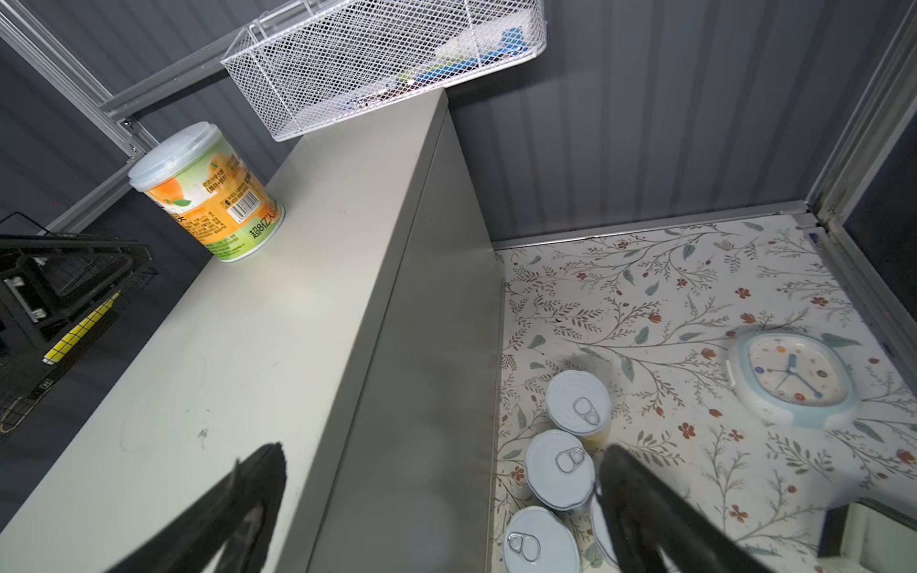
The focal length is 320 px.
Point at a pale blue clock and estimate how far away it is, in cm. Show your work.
Pixel: (794, 376)
Edges: (787, 424), (798, 333)
Span in pixels = √((798 − 787)² + (424 − 333)²) = 92 px
True span ≈ 10.3 cm
Distance from the camera = focal length × true span ÷ span in pixels = 320 × 10.3 ÷ 92 = 35.8 cm
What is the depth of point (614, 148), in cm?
52.4
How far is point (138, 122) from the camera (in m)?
0.663
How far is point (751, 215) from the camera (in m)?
0.531
